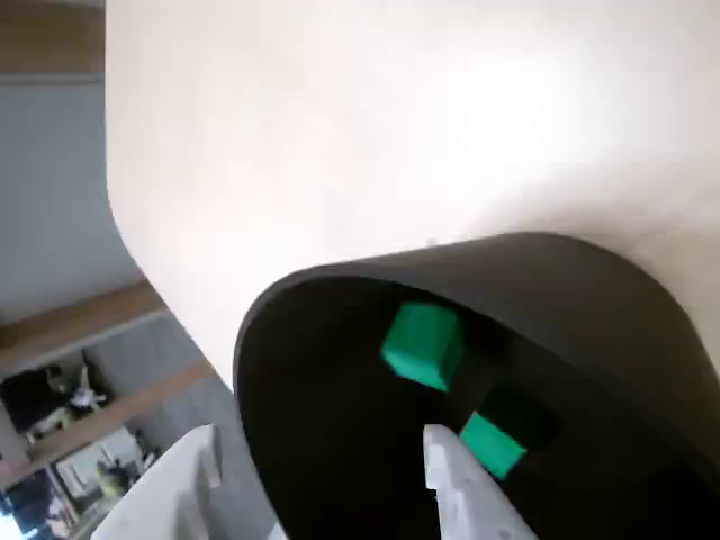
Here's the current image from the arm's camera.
(1) Could you tell me how far apart the spot at pixel (585,476) and the spot at pixel (473,350) really are? Measure in inches.
Solution: 2.5
(2) I want to know how far the spot at pixel (473,350) is from the camera. Measure in inches.
Solution: 6.7
(3) So how far away from us is the spot at pixel (585,476) in this picture? Measure in inches.
Solution: 6.2
